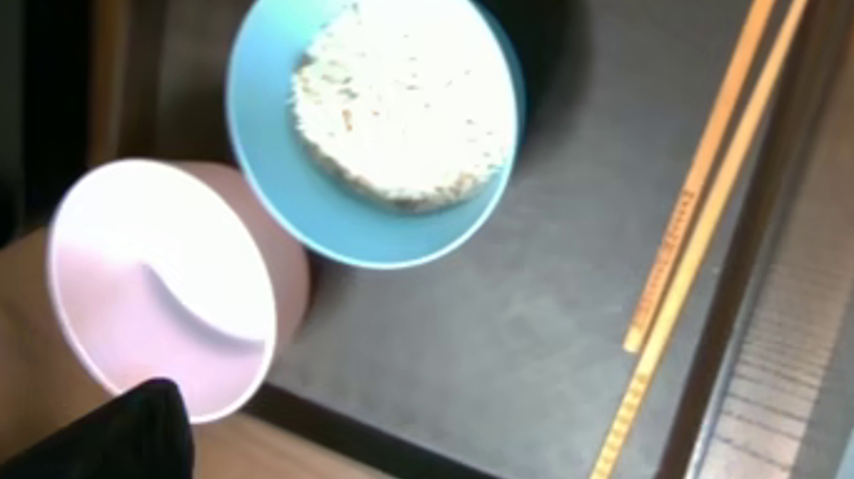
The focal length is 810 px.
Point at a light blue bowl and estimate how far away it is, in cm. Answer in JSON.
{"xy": [350, 228], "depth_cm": 33.2}
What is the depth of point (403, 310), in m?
0.369
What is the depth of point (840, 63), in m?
0.293
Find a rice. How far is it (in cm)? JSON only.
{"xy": [405, 116], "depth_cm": 33.2}
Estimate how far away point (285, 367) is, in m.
0.395
